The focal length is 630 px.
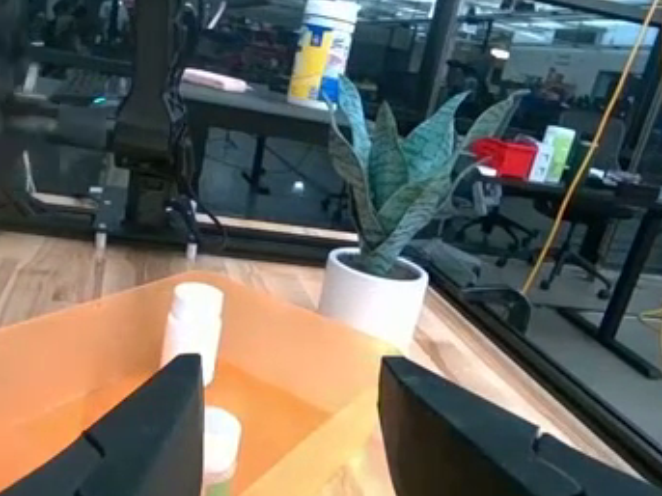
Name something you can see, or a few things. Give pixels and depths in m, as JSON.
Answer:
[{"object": "basket", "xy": [97, 396], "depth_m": 0.407}]

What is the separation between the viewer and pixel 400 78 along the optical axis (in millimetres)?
3561

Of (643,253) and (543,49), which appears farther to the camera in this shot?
(543,49)

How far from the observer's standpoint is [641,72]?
3794 millimetres

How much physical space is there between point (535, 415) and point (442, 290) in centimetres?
28.5

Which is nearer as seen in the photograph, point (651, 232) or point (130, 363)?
point (130, 363)

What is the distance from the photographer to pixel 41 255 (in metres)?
0.619

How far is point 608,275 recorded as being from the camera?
378.5cm

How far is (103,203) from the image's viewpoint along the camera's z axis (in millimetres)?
749

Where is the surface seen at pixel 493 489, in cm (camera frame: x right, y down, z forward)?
(1.7, 2.6, 7.0)

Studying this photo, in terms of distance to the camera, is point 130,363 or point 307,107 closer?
point 130,363

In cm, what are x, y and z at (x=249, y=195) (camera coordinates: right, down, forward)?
(-45.9, -28.8, 344.9)

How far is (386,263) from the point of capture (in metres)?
0.586

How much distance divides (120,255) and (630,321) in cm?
331.2

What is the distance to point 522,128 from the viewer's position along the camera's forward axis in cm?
337.2

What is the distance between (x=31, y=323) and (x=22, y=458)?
121mm

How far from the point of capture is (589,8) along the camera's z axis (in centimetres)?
372.2

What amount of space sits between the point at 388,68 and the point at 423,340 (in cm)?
310.6
